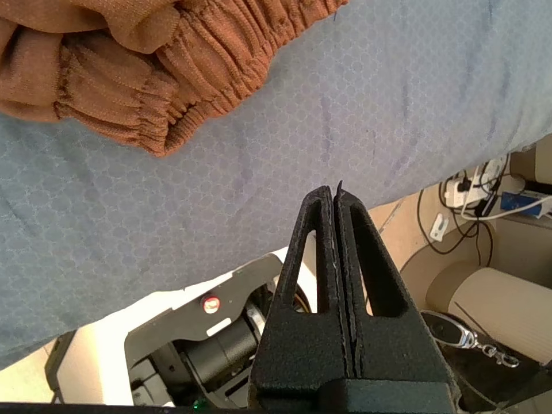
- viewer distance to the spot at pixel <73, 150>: 16.1cm.
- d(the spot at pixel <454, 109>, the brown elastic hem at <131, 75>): 24.9cm.
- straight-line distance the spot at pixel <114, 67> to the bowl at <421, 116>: Not in the image.
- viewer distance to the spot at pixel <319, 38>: 20.5cm.
